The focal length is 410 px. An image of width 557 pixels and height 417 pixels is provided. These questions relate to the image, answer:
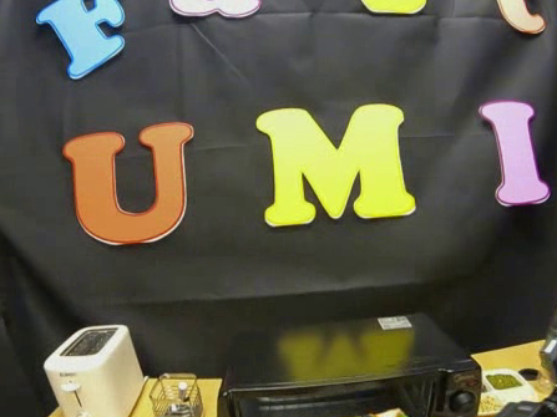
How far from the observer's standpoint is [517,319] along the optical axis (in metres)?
0.84

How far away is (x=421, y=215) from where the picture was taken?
0.85m

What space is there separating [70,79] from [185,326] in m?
0.74

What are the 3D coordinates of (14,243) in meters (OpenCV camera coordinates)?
(-0.618, 0.074, 0.780)

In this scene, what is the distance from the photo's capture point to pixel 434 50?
87.5 cm

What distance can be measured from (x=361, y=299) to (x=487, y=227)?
0.35m

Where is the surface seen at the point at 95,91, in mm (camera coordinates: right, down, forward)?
(-433, -332, 848)

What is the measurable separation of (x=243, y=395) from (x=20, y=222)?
719 mm

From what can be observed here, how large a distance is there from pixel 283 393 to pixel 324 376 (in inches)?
2.13

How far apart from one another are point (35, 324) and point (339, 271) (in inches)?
29.61

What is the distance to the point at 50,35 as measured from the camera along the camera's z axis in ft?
2.73

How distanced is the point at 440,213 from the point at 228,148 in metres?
0.50

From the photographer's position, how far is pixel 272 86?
872mm

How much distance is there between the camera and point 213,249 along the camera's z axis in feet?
2.75

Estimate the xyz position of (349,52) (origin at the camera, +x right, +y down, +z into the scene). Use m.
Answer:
(0.169, -0.428, 0.878)

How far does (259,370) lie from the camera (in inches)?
17.77

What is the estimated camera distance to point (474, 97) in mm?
861

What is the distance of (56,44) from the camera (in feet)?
2.74
